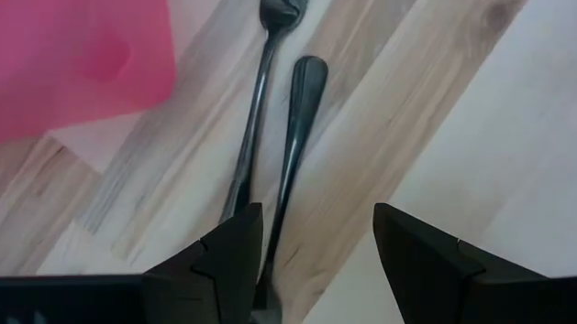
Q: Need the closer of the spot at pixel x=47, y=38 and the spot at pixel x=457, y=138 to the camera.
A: The spot at pixel x=457, y=138
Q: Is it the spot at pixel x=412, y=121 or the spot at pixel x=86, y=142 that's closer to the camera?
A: The spot at pixel x=412, y=121
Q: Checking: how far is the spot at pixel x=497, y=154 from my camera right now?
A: 14.0 centimetres
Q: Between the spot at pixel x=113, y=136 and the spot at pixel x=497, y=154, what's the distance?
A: 20.0 centimetres
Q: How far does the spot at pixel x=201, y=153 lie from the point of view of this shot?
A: 16.0 centimetres
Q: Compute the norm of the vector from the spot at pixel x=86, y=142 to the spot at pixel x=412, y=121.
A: 17.8 centimetres
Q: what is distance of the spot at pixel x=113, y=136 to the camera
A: 16.7 centimetres
